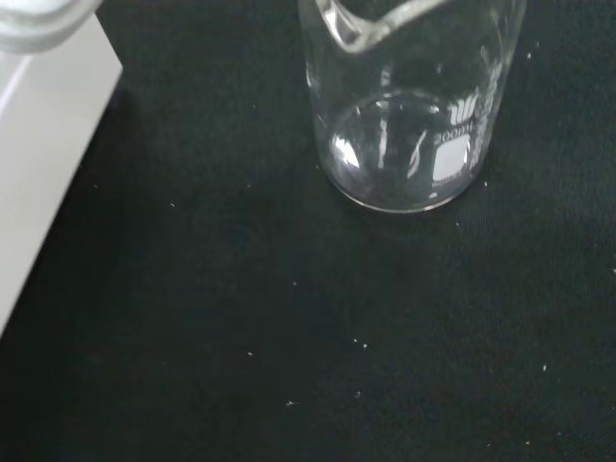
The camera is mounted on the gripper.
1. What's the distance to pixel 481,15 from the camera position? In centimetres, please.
14.3cm
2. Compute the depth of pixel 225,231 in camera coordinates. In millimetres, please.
217mm
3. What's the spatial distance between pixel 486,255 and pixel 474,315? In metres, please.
0.023m
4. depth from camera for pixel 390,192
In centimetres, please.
20.5cm
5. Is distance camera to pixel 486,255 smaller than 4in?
nope
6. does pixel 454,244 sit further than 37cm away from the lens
nope
